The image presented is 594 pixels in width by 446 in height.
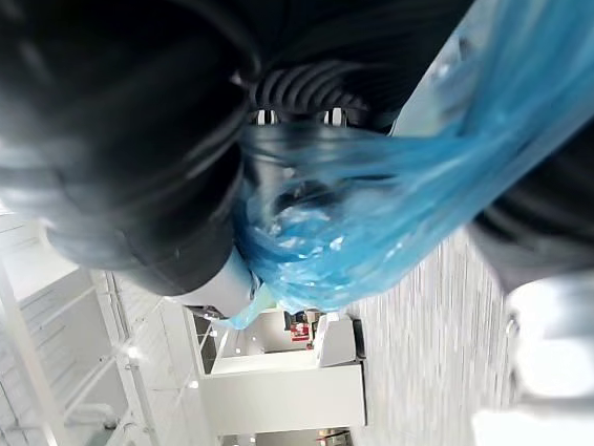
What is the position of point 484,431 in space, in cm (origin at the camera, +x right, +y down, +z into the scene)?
(5.1, 5.7, 8.9)

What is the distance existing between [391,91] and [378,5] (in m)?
0.021

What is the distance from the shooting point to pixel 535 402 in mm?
93

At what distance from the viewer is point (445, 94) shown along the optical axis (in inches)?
2.84

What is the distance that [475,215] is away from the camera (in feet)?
0.282

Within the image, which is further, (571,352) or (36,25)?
(571,352)

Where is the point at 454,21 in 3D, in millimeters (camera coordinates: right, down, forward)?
(25, -32, 52)

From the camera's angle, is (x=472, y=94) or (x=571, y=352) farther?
(x=571, y=352)

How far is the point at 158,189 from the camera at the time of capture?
49mm

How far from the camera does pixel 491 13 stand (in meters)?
0.087

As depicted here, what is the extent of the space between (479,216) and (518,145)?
19mm

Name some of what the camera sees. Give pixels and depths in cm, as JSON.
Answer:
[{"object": "blue bag", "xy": [367, 221], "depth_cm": 9.0}]

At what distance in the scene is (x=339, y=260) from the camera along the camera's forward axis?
0.099 meters

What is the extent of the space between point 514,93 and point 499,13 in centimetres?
2.5

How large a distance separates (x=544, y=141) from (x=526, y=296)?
3.8cm

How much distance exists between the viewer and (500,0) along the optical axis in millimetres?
61

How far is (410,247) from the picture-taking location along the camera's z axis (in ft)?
0.306

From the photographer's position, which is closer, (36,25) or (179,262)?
(36,25)
